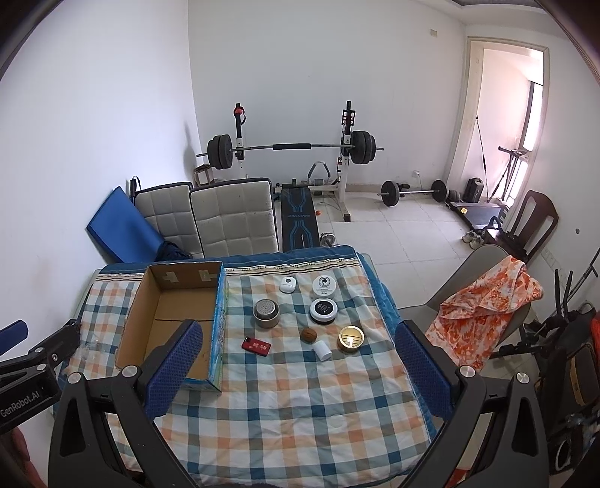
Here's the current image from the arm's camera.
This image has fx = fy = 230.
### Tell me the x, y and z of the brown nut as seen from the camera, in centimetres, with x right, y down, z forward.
[3.0, 20.1, 55.4]

